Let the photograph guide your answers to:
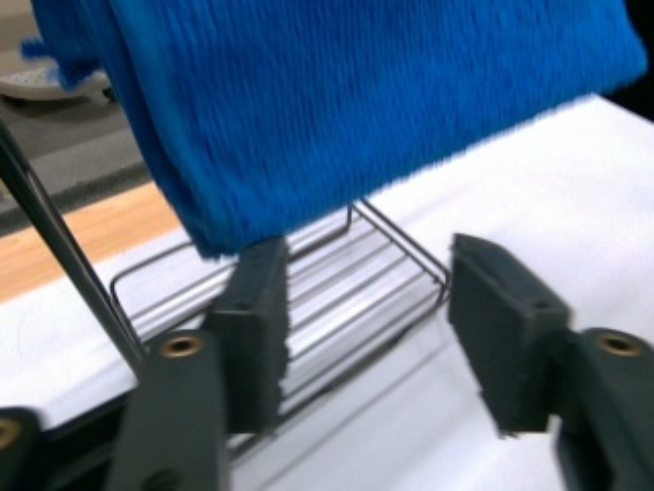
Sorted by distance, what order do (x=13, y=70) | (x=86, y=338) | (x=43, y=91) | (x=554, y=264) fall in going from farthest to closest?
(x=43, y=91) → (x=13, y=70) → (x=554, y=264) → (x=86, y=338)

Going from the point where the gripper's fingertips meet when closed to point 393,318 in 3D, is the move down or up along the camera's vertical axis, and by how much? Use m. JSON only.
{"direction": "down", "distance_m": 0.048}

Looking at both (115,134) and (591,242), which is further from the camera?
(115,134)

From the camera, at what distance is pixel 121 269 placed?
0.36m

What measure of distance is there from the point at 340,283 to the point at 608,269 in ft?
0.77

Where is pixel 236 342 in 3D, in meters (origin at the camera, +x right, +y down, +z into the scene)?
(-0.015, 0.016, 0.072)

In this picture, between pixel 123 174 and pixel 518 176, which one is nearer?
pixel 518 176

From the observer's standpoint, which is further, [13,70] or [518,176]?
[13,70]

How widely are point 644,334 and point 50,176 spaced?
1.51 meters

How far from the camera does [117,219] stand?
1.370 ft

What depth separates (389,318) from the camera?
340 millimetres

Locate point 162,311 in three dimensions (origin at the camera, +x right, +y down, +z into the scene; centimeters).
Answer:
(-12.5, 5.0, 33.4)

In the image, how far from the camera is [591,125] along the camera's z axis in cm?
53.8

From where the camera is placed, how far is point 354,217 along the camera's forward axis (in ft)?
1.35

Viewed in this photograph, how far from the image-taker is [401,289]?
1.177ft

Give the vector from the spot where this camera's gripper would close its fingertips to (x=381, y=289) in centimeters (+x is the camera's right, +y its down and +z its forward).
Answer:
(3.5, 2.8, 24.5)

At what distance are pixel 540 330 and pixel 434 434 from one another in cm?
23.9

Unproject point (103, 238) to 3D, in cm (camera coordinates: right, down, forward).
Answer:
(-20.4, -0.7, 40.1)

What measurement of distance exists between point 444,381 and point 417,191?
0.20m

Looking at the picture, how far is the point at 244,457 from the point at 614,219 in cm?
39.4

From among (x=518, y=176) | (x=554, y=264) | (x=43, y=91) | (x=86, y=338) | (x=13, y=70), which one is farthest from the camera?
(x=43, y=91)

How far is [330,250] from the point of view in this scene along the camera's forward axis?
38.3cm

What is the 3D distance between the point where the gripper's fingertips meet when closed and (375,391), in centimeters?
21.0

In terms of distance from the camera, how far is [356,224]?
40.7cm

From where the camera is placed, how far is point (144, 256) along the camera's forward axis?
1.210 ft

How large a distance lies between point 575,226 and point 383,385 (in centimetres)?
25.4

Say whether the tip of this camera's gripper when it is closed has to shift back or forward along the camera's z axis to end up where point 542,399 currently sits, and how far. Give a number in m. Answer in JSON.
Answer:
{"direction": "back", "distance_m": 0.040}
